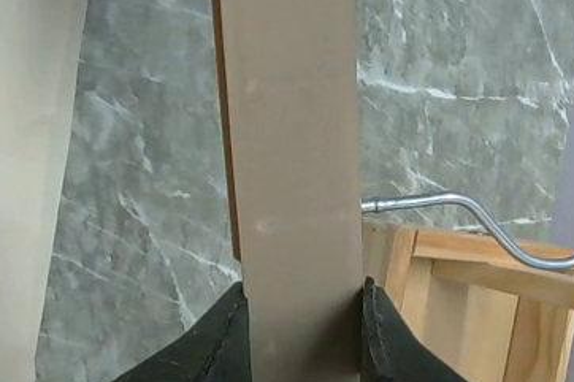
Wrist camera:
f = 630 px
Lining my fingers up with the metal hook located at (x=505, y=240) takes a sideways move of 12.2 centimeters right.
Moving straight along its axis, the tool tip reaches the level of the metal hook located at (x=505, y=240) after 17.8 centimeters.
